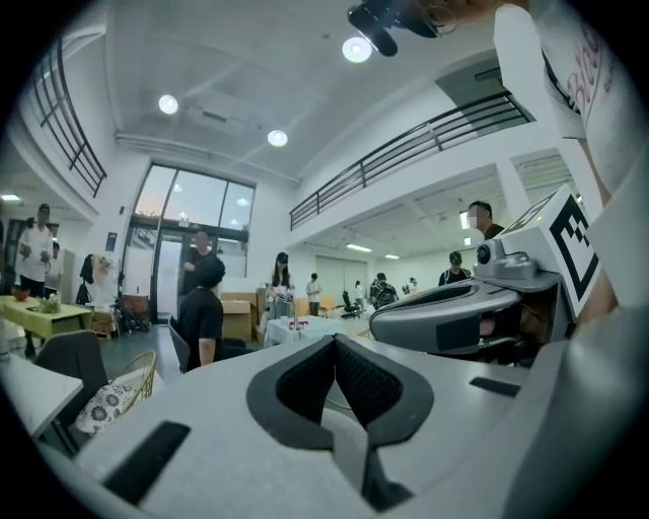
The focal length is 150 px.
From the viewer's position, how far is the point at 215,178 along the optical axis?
152.08 inches

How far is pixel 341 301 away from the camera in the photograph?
6.008m

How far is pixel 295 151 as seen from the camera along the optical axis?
4.071 meters

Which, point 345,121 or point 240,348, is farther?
point 345,121

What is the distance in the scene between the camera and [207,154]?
3260 millimetres

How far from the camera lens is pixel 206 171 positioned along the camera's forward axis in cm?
359.3

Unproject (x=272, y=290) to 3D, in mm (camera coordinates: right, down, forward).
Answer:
(-780, 419, 1978)

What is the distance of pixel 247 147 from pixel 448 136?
4.943 m

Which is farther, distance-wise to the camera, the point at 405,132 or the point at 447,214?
the point at 447,214

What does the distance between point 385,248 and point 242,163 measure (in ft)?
19.000

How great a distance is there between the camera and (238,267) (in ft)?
13.601

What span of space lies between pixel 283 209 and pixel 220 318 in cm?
472.3

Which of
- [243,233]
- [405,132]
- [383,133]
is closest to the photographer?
[405,132]

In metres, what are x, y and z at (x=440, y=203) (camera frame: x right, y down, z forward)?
(2.281, -1.165, 2.668)

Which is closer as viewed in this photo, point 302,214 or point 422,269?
point 302,214

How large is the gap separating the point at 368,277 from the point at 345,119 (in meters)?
5.826

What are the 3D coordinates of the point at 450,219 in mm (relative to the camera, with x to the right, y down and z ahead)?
(3045, -1014, 3232)

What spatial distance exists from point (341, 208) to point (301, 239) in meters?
1.638

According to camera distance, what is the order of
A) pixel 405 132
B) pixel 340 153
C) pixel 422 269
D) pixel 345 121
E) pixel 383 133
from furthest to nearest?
pixel 422 269 → pixel 340 153 → pixel 345 121 → pixel 383 133 → pixel 405 132

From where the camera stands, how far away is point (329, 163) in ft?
13.354

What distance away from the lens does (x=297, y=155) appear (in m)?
4.223

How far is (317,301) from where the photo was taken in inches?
180.47

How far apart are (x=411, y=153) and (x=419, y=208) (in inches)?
42.63
